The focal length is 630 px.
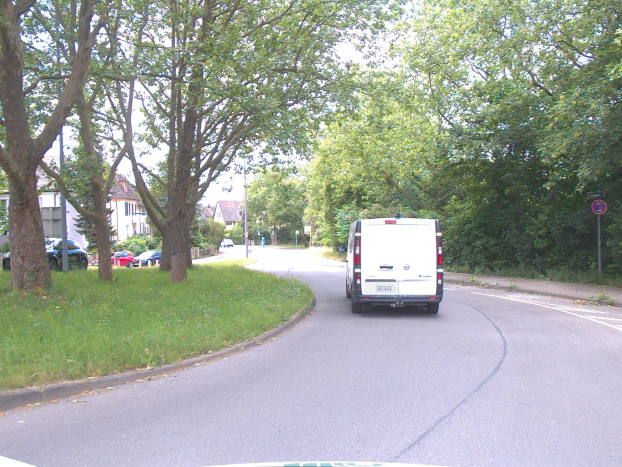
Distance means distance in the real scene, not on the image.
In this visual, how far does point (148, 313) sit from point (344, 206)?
121ft

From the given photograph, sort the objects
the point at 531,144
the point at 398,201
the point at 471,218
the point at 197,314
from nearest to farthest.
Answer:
the point at 197,314 → the point at 531,144 → the point at 471,218 → the point at 398,201

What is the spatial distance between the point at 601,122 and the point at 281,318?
42.5ft

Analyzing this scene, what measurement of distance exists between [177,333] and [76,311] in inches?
113

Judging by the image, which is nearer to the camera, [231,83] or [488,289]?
[231,83]

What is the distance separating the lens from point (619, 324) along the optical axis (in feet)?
39.0

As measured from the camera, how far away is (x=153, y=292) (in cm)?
1509

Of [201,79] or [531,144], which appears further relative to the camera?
[531,144]

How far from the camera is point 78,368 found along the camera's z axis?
6.33 m

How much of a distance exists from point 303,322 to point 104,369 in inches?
218

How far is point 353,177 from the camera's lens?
4260 centimetres

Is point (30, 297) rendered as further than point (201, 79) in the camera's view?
No

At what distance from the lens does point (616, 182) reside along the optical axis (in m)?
18.6

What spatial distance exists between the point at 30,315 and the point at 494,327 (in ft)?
25.3

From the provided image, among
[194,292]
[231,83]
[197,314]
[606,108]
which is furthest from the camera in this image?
[606,108]

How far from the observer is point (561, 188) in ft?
75.1

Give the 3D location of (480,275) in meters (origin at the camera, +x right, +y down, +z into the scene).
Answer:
(6.54, 1.54, 24.36)

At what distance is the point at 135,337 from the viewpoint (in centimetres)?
762

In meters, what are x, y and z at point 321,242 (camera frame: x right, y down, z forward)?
(1.20, 1.01, 72.27)

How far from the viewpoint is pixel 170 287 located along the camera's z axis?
16357 mm

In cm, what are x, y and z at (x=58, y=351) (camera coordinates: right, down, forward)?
(-265, 118, 657)

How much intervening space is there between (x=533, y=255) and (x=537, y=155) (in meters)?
4.65

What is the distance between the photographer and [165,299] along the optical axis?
1296 centimetres
